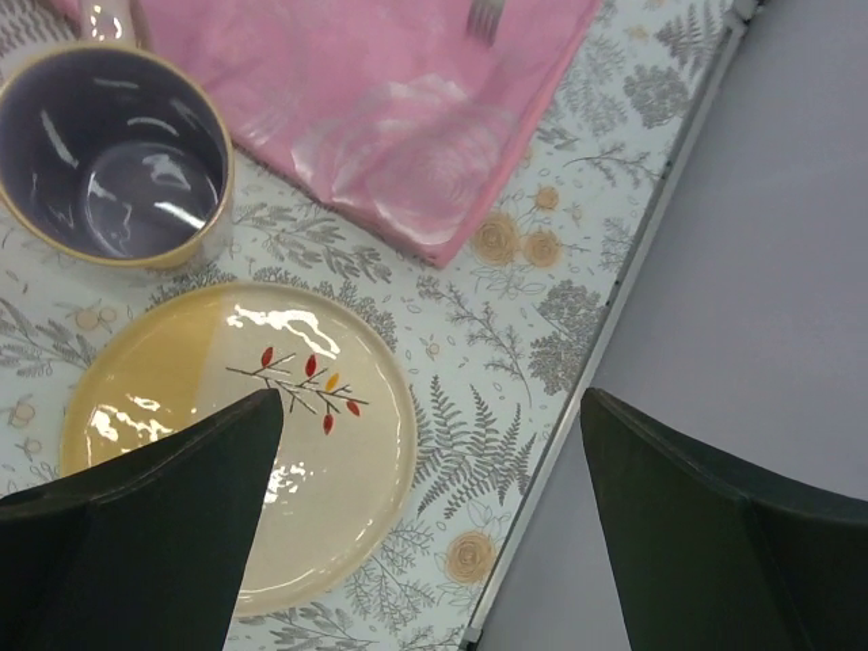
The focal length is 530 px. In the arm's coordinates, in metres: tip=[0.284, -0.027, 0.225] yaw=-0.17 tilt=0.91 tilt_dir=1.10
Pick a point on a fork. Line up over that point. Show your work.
Fork: at (483, 19)
Where the gripper would land: (315, 355)
Gap right in the image: about 0.116 m
Gap up in the image: about 0.239 m
Image right, in the arm's axes = (cos(yaw), sin(yaw)) = (cos(-0.17), sin(-0.17)) = (0.986, -0.169)
Image up, in the arm's axes = (-sin(yaw), cos(yaw)) = (0.169, 0.986)
Move = gap right * image right + gap up * image up = 0.116 * (0.986, -0.169) + 0.239 * (0.169, 0.986) = (0.155, 0.216) m
Target = tip + move = (0.284, -0.027) + (0.155, 0.216) = (0.439, 0.189) m
Length of the move = sqrt(0.155^2 + 0.216^2) = 0.266 m
Lined up before moving (within 0.02 m)? 0.266 >= 0.02, so no
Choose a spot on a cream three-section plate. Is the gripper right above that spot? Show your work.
Cream three-section plate: at (221, 342)
Where the gripper would land: (315, 355)
Gap right in the image: about -0.057 m
Gap up in the image: about 0.009 m
Image right, in the arm's axes = (cos(yaw), sin(yaw)) = (cos(-0.17), sin(-0.17)) = (0.986, -0.169)
Image up, in the arm's axes = (-sin(yaw), cos(yaw)) = (0.169, 0.986)
Move = gap right * image right + gap up * image up = -0.057 * (0.986, -0.169) + 0.009 * (0.169, 0.986) = (-0.055, 0.019) m
Target = tip + move = (0.284, -0.027) + (-0.055, 0.019) = (0.229, -0.008) m
Length of the move = sqrt((-0.055)^2 + 0.019^2) = 0.058 m
Lined up (within 0.02 m)? 0.058 >= 0.02, so no
